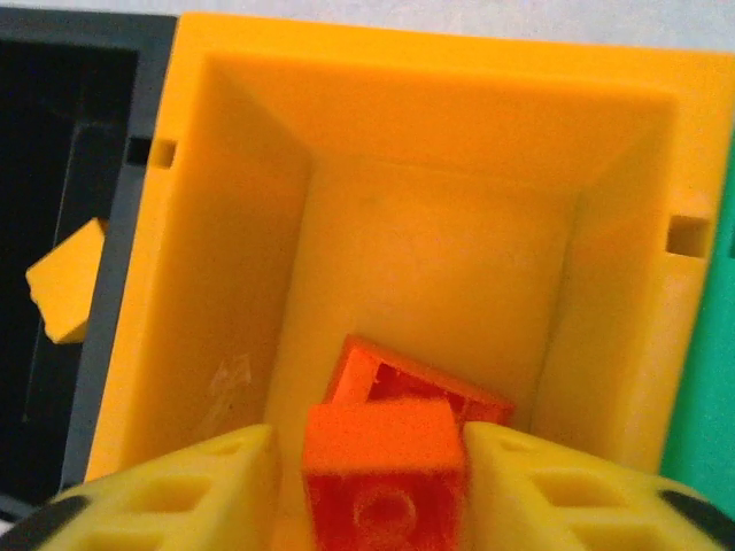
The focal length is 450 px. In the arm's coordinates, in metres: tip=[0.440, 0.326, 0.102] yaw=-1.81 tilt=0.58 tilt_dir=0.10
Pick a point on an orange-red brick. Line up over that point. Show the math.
Orange-red brick: at (385, 460)
Going straight down, the gripper lands at: (369, 447)
Error right in the picture ≈ 0.004 m
Error up in the picture ≈ -0.002 m
Picture right, in the arm's axes = (cos(yaw), sin(yaw)) = (cos(-1.81), sin(-1.81)) = (-0.237, -0.972)
Picture up, in the arm's axes = (-sin(yaw), cos(yaw)) = (0.972, -0.237)
Move = error right × picture right + error up × picture up = 0.004 × (-0.237, -0.972) + (-0.002) × (0.972, -0.237) = (-0.003, -0.003) m
Goal = tip + move = (0.440, 0.326) + (-0.003, -0.003) = (0.437, 0.323) m
Length of the move = √((-0.003)² + (-0.003)²) = 0.004 m
Lined up to begin with (within 0.02 m)? 0.004 < 0.02, so yes
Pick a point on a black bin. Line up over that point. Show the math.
Black bin: at (59, 115)
Going straight down, the gripper lands at: (369, 447)
Error right in the picture ≈ -0.153 m
Error up in the picture ≈ 0.116 m
Picture right, in the arm's axes = (cos(yaw), sin(yaw)) = (cos(-1.81), sin(-1.81)) = (-0.237, -0.972)
Picture up, in the arm's axes = (-sin(yaw), cos(yaw)) = (0.972, -0.237)
Move = error right × picture right + error up × picture up = -0.153 × (-0.237, -0.972) + 0.116 × (0.972, -0.237) = (0.149, 0.121) m
Goal = tip + move = (0.440, 0.326) + (0.149, 0.121) = (0.589, 0.447) m
Length of the move = √(0.149² + 0.121²) = 0.192 m
Lined up to begin with (within 0.02 m)? 0.192 ≥ 0.02, so no
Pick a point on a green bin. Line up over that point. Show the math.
Green bin: at (706, 425)
Going straight down, the gripper lands at: (369, 447)
Error right in the picture ≈ 0.061 m
Error up in the picture ≈ 0.006 m
Picture right, in the arm's axes = (cos(yaw), sin(yaw)) = (cos(-1.81), sin(-1.81)) = (-0.237, -0.972)
Picture up, in the arm's axes = (-sin(yaw), cos(yaw)) = (0.972, -0.237)
Move = error right × picture right + error up × picture up = 0.061 × (-0.237, -0.972) + 0.006 × (0.972, -0.237) = (-0.009, -0.061) m
Goal = tip + move = (0.440, 0.326) + (-0.009, -0.061) = (0.431, 0.265) m
Length of the move = √((-0.009)² + (-0.061)²) = 0.062 m
Lined up to begin with (within 0.02 m)? 0.062 ≥ 0.02, so no
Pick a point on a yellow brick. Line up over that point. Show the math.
Yellow brick: at (67, 281)
Going straight down, the gripper lands at: (369, 447)
Error right in the picture ≈ -0.126 m
Error up in the picture ≈ 0.040 m
Picture right, in the arm's axes = (cos(yaw), sin(yaw)) = (cos(-1.81), sin(-1.81)) = (-0.237, -0.972)
Picture up, in the arm's axes = (-sin(yaw), cos(yaw)) = (0.972, -0.237)
Move = error right × picture right + error up × picture up = -0.126 × (-0.237, -0.972) + 0.040 × (0.972, -0.237) = (0.069, 0.113) m
Goal = tip + move = (0.440, 0.326) + (0.069, 0.113) = (0.509, 0.439) m
Length of the move = √(0.069² + 0.113²) = 0.132 m
Lined up to begin with (within 0.02 m)? 0.132 ≥ 0.02, so no
